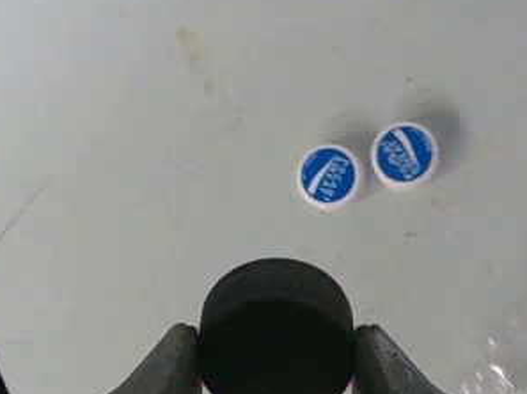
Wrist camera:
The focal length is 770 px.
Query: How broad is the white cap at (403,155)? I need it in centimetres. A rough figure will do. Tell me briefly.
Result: About 3cm across.
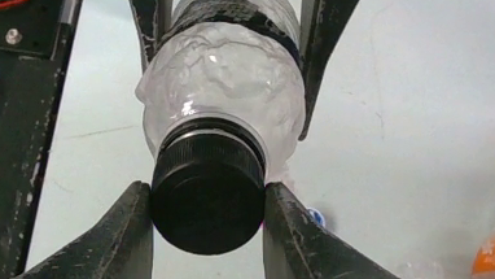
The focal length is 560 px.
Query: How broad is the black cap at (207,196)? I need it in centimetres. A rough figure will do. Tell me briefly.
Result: About 3cm across.
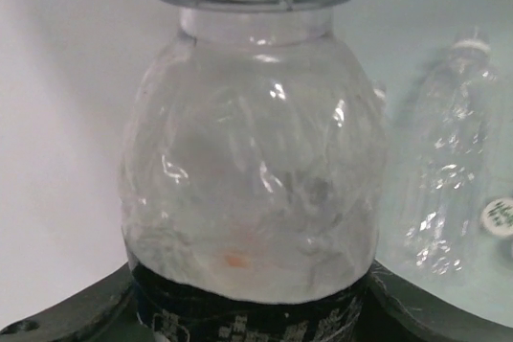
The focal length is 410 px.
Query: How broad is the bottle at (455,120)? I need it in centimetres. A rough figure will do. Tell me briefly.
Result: About 8cm across.
